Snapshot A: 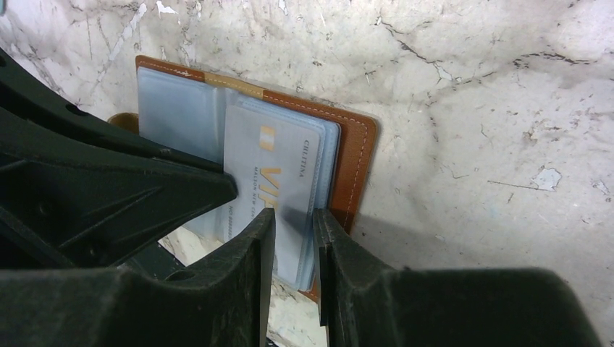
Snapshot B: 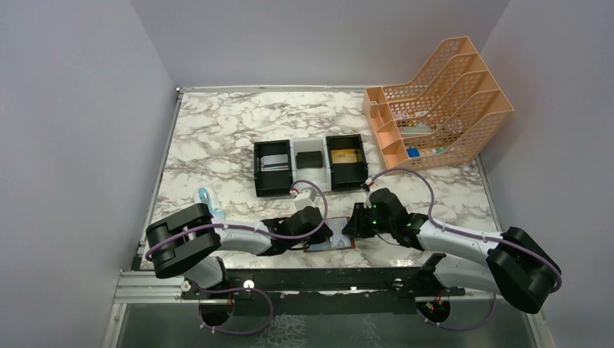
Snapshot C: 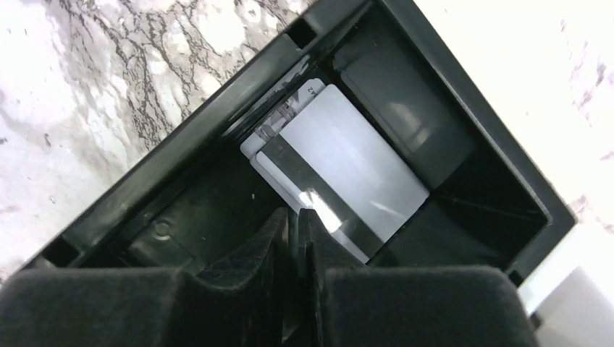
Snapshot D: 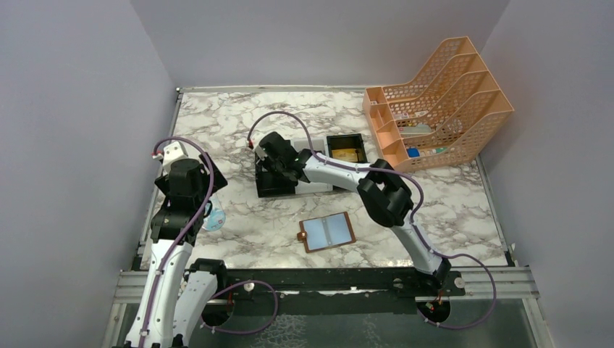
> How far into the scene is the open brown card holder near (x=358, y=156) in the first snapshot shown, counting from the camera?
approx. 13.4 centimetres
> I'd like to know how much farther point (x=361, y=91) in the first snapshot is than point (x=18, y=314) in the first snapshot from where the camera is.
approx. 9.9 centimetres
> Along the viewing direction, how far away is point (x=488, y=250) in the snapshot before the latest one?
approx. 12.4 centimetres
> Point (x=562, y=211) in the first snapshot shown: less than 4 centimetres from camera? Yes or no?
no
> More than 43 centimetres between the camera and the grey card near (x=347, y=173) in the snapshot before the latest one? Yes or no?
no
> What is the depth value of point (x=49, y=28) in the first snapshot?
approx. 27.4 centimetres
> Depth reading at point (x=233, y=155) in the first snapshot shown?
approx. 16.5 centimetres
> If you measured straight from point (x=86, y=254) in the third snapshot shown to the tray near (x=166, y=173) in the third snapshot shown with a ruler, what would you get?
approx. 3.1 centimetres
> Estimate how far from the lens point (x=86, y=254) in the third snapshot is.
approx. 8.5 centimetres
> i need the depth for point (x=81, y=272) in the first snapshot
approx. 3.4 centimetres
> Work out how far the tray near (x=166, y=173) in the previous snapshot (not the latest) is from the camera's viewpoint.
approx. 8.7 centimetres
